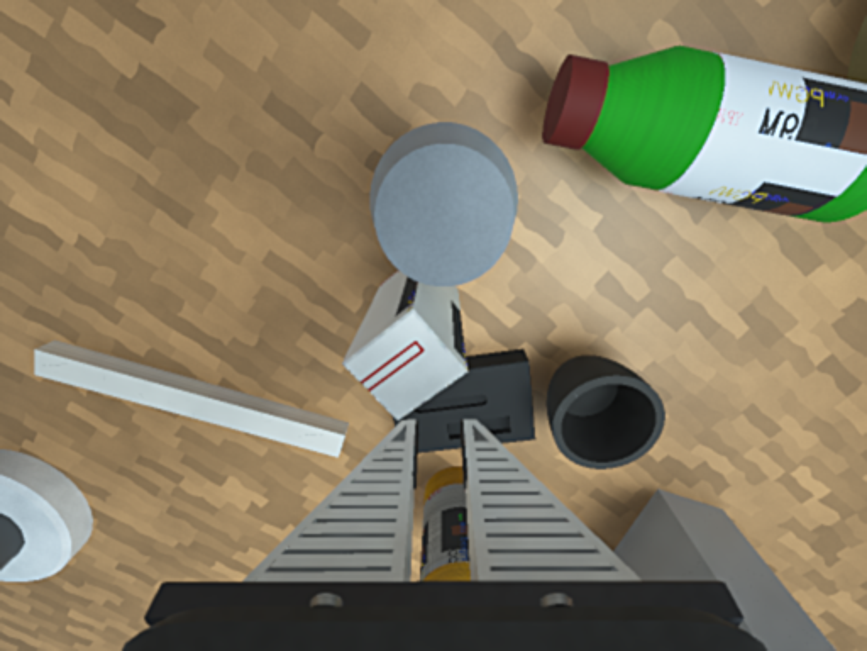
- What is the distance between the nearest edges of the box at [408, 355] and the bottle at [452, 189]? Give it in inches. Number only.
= 0.3
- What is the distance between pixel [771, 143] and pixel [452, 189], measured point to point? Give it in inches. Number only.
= 4.9
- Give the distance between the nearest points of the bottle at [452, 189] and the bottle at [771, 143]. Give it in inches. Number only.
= 0.9
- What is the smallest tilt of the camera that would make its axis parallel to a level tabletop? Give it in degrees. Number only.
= 68
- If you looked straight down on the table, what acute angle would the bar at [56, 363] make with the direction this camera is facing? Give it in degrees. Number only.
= 75
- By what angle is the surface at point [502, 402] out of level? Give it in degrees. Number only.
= 0
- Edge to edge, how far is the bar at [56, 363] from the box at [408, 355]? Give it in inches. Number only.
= 2.9
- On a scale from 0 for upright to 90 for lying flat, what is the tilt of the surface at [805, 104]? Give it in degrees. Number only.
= 65
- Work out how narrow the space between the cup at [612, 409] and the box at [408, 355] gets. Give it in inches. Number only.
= 2.5
